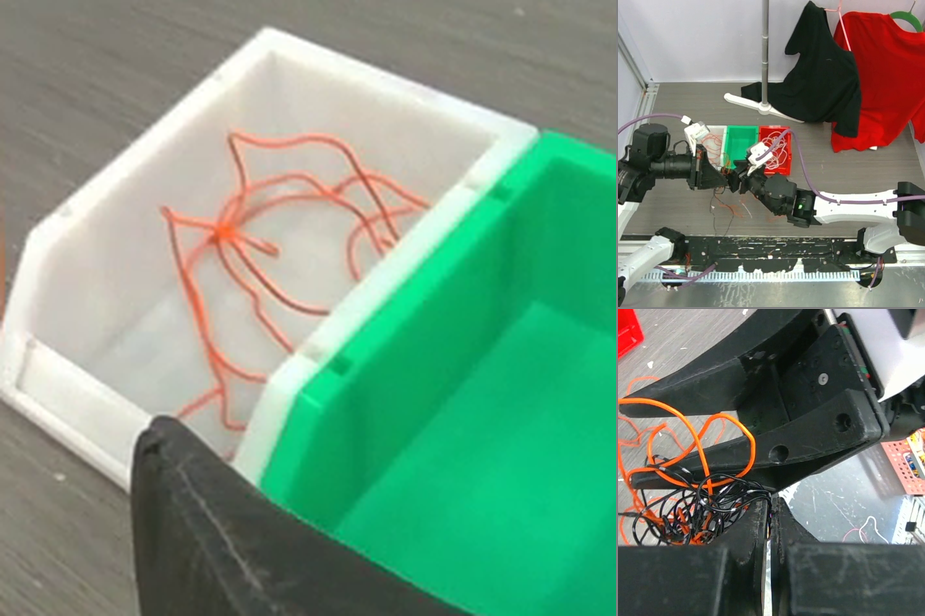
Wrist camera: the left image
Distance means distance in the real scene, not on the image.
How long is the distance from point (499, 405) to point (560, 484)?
3.6cm

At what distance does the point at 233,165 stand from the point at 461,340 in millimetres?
121

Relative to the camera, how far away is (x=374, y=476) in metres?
0.421

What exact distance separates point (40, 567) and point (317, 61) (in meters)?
0.224

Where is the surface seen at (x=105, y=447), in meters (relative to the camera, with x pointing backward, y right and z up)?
(-0.400, -0.072, -0.050)

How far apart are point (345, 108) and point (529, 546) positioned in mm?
176

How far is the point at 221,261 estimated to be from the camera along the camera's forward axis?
48.7 centimetres

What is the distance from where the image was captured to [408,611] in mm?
87

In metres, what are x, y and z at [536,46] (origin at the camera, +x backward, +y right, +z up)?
(-0.577, 0.102, 0.124)

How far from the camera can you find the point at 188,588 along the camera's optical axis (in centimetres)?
10.7

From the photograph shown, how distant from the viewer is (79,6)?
24.55 inches

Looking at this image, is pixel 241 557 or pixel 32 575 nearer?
pixel 241 557

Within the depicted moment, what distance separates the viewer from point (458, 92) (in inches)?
22.02

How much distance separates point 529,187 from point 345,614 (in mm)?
339

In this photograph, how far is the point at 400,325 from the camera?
0.375 m

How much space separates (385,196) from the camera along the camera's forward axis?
0.473 metres

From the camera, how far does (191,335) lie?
18.55 inches

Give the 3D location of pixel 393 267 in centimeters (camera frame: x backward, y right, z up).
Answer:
(-39.1, 2.5, 1.3)

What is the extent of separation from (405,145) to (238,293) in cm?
9.1
